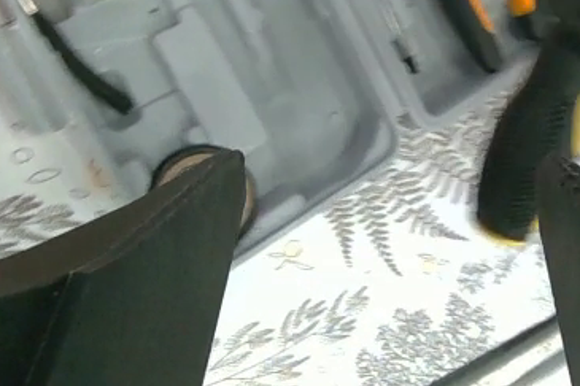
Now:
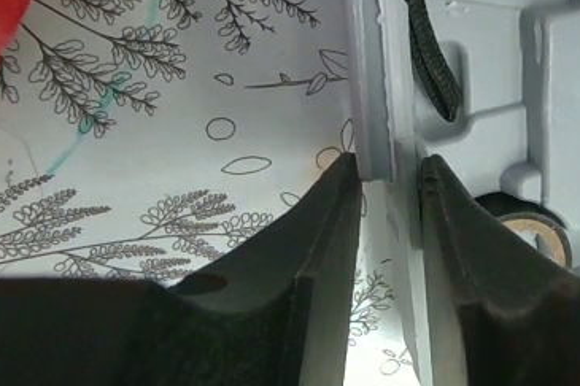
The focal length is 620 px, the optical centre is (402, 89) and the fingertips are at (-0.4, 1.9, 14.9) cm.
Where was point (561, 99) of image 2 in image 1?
[189, 78]
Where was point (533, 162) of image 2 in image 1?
[194, 121]
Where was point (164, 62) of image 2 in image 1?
out of view
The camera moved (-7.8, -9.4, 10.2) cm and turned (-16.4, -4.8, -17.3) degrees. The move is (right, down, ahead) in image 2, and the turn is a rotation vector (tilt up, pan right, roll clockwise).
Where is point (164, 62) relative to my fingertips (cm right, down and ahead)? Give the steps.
Same point in image 1: out of view, so can't triangulate
Depth by eye ≈ 13.2 cm
Right of the camera = (x − centre x) × depth ÷ focal length = (164 − 402) × 13.2 ÷ 620 = -5.1 cm
Down from the camera = (y − centre y) × depth ÷ focal length = (62 − 89) × 13.2 ÷ 620 = -0.6 cm
Offset = (right, down, depth) − fingertips = (-5.1, -0.6, 13.2) − (-0.4, 1.9, 14.9) = (-4.7, -2.5, -1.7) cm
Between the fingers? no
